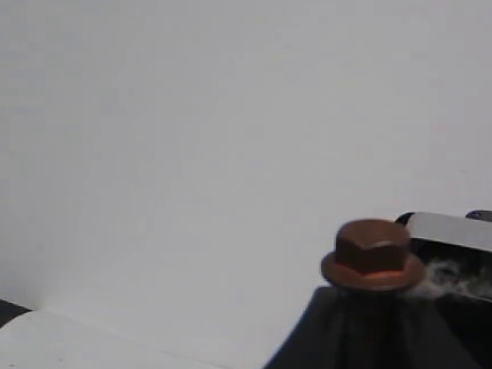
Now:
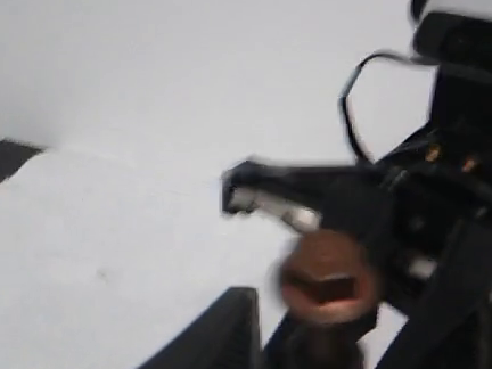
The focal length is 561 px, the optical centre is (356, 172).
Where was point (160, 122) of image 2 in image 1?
[146, 292]
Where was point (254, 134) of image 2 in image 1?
[236, 310]
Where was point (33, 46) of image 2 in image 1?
[40, 214]
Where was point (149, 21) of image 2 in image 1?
[153, 200]
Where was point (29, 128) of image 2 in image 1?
[17, 289]
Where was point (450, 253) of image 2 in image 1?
moved
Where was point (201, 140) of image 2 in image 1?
[183, 312]
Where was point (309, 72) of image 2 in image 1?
[295, 255]
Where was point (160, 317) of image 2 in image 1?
out of view
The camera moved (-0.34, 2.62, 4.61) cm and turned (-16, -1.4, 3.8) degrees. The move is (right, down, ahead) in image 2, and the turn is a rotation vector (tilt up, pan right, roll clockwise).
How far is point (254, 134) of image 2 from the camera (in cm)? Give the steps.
Same point in image 1: (236, 310)
Lens distortion: small
Without the rotation = (236, 310) rotated by (16, 1.4, -3.8) degrees = (258, 157)
Shift in y = 157 - 134 = 23 px
Pixels from centre = 157 - 172 = -15 px
Depth = (focal length · move down - pixels from centre · move ahead) / shift = (561 · 2.62 - (-15) · 4.61) / 23 = (1469.82 - (-69.15)) / 23 = 1538.97 / 23 = 66.9 cm
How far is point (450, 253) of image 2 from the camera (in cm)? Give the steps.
Same point in image 1: it moved, so can't triangulate
Estimated depth ≈ 14.1 cm
